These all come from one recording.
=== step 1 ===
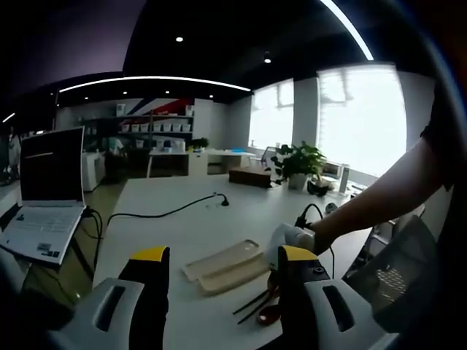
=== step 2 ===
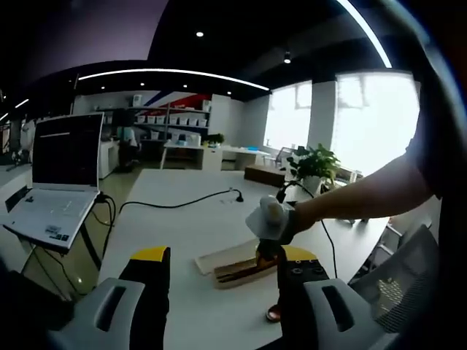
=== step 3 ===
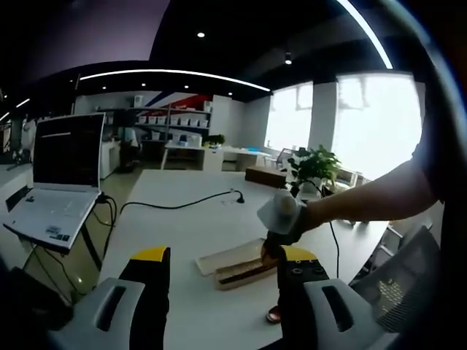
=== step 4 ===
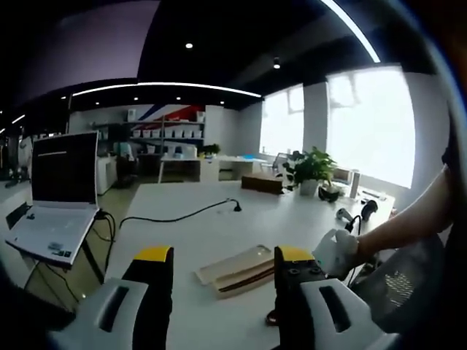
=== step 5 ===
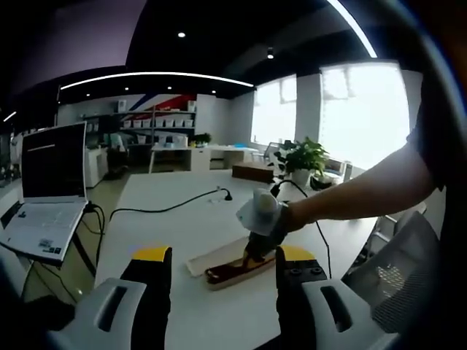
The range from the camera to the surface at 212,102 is 223.6 inches.
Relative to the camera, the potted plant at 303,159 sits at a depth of 39.7 inches.
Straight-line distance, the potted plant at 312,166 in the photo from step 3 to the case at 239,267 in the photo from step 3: 36.0 inches.
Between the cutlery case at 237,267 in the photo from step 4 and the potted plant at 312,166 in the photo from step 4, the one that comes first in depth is the cutlery case.
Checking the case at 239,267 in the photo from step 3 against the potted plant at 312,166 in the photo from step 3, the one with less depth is the case.
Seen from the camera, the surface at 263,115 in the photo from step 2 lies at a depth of 186.8 inches.
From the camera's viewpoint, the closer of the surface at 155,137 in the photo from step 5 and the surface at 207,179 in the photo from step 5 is the surface at 207,179 in the photo from step 5.
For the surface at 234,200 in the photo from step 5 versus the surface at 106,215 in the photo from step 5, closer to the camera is the surface at 234,200 in the photo from step 5.
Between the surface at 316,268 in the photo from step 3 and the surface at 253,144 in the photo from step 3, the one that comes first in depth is the surface at 316,268 in the photo from step 3.
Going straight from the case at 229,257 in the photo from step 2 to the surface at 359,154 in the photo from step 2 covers 108.9 inches.
